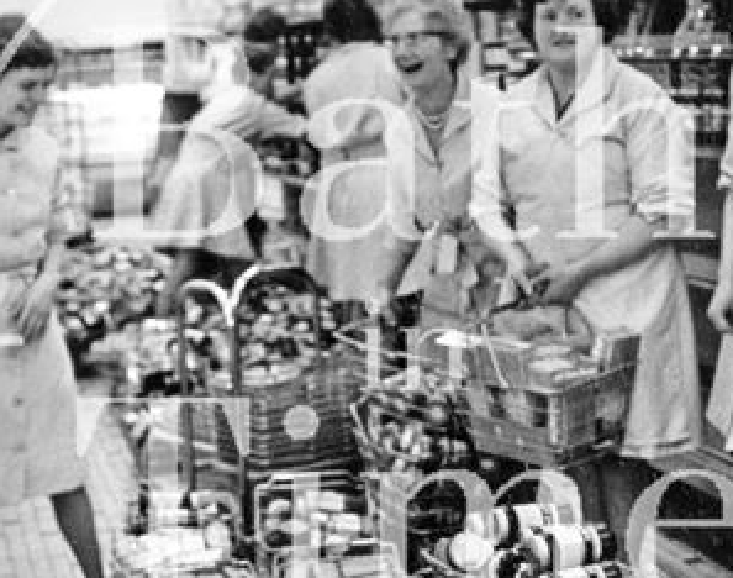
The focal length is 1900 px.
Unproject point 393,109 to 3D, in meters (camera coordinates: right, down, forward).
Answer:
(0.09, -0.59, 6.33)

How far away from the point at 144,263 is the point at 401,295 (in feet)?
16.0

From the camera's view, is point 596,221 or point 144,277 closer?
point 596,221

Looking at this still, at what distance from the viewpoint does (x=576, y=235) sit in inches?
206

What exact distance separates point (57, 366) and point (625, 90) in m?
1.77

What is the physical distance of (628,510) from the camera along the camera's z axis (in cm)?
544

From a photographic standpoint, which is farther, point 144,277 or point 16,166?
point 144,277

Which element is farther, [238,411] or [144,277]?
[144,277]

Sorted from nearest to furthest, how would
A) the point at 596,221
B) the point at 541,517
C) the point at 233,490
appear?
the point at 541,517
the point at 596,221
the point at 233,490

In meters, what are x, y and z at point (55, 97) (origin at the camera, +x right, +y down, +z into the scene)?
(-2.51, -1.54, 15.48)

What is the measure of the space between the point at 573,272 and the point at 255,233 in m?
4.43

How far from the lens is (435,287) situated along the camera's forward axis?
19.2 ft

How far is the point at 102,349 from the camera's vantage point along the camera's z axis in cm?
1017

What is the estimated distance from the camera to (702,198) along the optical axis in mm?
7991

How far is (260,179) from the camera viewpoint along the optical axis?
9.78 metres

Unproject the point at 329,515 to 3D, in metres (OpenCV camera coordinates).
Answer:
(-0.10, 0.64, 5.34)

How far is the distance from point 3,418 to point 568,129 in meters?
1.76

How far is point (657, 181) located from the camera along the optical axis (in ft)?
16.6

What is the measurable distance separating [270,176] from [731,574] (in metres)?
6.04

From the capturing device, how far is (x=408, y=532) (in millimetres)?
4963

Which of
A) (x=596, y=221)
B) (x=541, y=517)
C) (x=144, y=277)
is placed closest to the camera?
(x=541, y=517)

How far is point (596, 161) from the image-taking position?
203 inches

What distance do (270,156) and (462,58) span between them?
5.66 m
